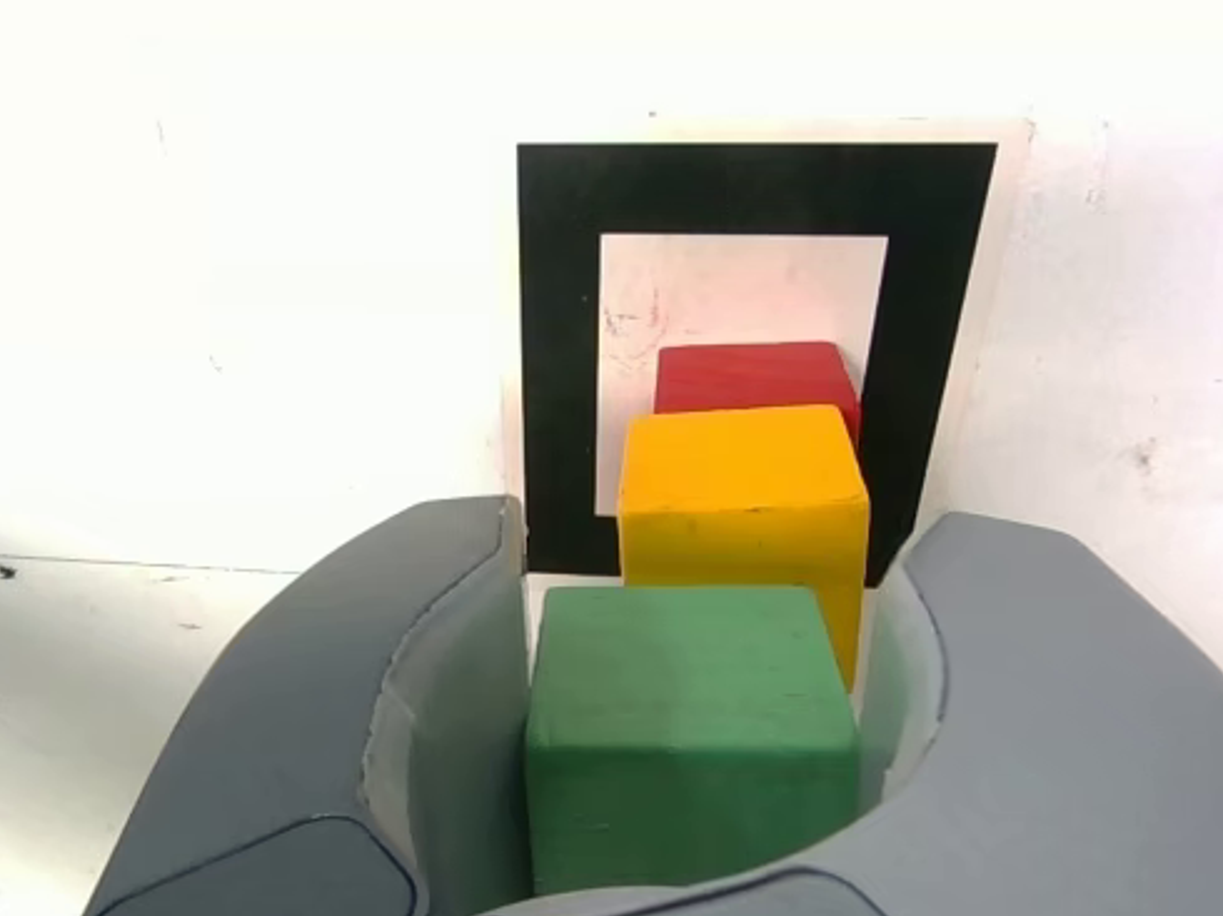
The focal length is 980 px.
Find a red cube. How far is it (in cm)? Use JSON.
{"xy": [697, 375], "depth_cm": 21.0}
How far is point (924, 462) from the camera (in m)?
0.232
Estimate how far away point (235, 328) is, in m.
0.235
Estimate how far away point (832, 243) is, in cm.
20.8
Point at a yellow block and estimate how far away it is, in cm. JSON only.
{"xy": [732, 495], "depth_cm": 15.4}
